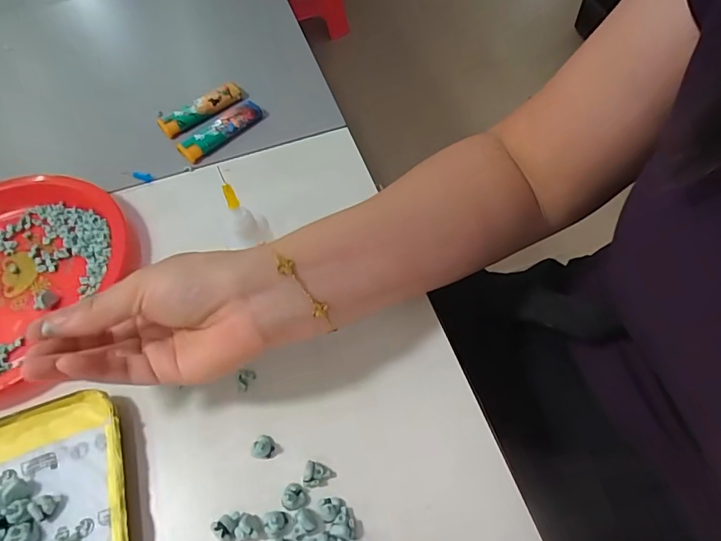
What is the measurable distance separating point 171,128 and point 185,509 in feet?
1.01

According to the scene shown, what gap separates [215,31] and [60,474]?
0.74 meters

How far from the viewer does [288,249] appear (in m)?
0.23

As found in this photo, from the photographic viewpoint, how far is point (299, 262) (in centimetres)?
23.1

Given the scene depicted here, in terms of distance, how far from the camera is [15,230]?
360 mm

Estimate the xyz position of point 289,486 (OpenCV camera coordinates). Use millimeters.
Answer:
(-37, 114, 243)

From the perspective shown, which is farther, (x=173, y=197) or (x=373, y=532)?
(x=173, y=197)

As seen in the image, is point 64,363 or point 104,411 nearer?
point 64,363

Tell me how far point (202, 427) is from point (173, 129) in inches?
10.49

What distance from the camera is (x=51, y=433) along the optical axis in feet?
0.88

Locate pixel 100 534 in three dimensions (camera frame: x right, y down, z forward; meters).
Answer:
(-0.136, 0.138, 0.240)

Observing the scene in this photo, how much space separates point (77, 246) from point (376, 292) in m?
0.24

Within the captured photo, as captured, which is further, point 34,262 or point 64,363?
point 34,262

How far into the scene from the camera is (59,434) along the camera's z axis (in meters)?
0.27

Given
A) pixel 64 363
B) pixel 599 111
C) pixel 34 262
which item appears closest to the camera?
pixel 64 363

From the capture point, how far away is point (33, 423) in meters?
0.27

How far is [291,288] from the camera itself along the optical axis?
0.23 metres

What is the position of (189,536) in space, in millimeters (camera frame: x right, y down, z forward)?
(-90, 140, 242)

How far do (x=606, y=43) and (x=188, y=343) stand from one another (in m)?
0.27

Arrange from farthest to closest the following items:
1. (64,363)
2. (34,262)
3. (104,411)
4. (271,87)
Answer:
(271,87), (34,262), (104,411), (64,363)

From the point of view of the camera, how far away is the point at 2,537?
0.24 metres

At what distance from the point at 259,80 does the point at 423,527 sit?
3.304ft

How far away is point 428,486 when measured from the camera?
0.25 meters
